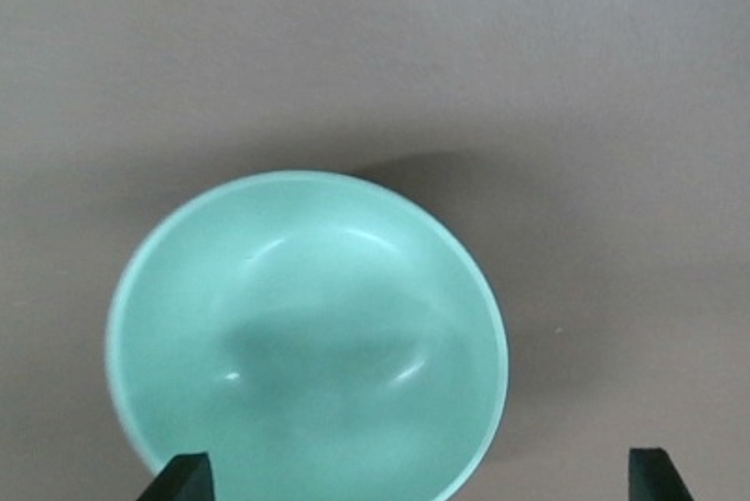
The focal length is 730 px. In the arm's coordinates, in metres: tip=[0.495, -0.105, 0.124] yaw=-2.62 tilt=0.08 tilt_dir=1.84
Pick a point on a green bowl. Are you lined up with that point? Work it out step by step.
Green bowl: pixel (304, 331)
Spot straight below the gripper: (443, 308)
Offset right in the image ≈ -0.053 m
Offset up in the image ≈ -0.010 m
Image right, in the arm's axes = (cos(yaw), sin(yaw)) = (cos(-2.62), sin(-2.62)) = (-0.867, -0.498)
Image up, in the arm's axes = (-sin(yaw), cos(yaw)) = (0.498, -0.867)
Move = offset right × image right + offset up × image up = -0.053 × (-0.867, -0.498) + (-0.010) × (0.498, -0.867) = (0.041, 0.035) m
Target = tip + move = (0.495, -0.105) + (0.041, 0.035) = (0.536, -0.070) m
Distance to move = √(0.041² + 0.035²) = 0.054 m
Lined up (within 0.02 m)? 0.054 ≥ 0.02, so no
